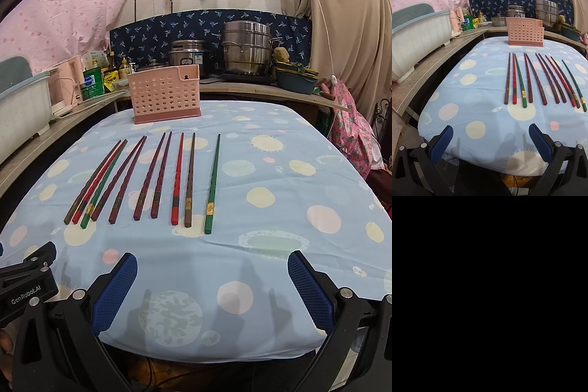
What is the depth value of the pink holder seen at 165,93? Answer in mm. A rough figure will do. 427 mm
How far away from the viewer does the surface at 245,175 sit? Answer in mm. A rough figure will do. 256 mm
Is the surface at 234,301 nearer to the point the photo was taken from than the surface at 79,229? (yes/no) Yes
